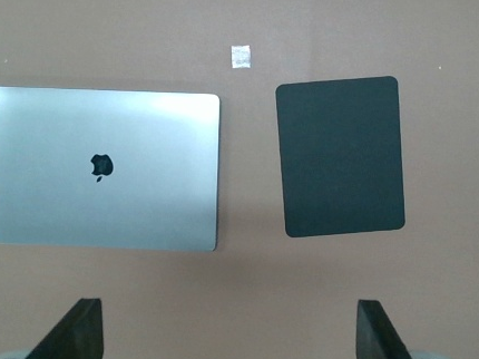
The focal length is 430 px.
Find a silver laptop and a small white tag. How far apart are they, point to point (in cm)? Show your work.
Silver laptop: pixel (101, 168), depth ≈ 57.2 cm
Small white tag: pixel (240, 51), depth ≈ 57.2 cm
Difference in the image plane ≈ 24.0 cm
Depth difference = 57.2 - 57.2 = 0.0 cm
Straight-line distance = √(difference in the image plane² + depth difference²) = √(24.0² + 0.0²) = 24.0 cm
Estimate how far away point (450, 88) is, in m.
0.575
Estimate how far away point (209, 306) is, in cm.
59.8
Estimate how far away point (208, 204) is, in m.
0.576
